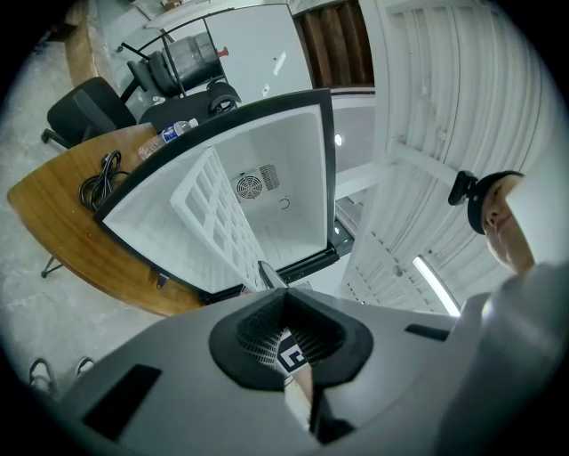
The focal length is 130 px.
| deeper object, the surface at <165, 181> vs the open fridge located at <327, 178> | The surface at <165, 181> |
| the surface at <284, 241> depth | 451 mm |
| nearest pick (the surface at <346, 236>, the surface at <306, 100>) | The surface at <306, 100> |
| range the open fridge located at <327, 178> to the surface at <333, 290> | 5101 mm |
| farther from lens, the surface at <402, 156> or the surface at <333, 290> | The surface at <333, 290> |
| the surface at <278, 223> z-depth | 514 mm |
